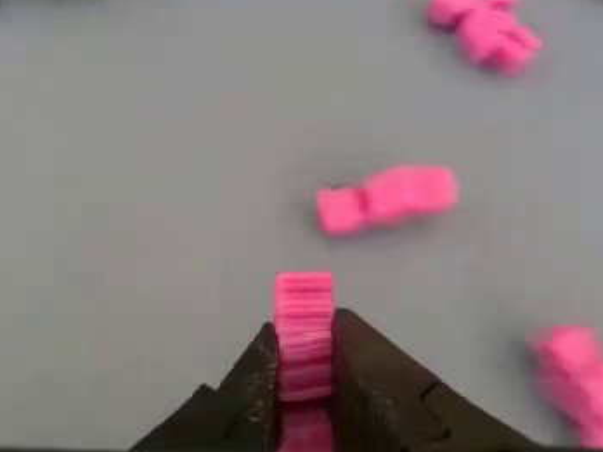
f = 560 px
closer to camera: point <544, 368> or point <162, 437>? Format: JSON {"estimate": "point <162, 437>"}
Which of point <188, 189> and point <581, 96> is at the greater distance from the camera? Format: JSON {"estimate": "point <581, 96>"}
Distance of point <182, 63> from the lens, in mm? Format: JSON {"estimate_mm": 165}
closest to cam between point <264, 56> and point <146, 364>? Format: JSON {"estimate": "point <146, 364>"}
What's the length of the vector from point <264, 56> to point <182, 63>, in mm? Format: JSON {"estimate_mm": 25}
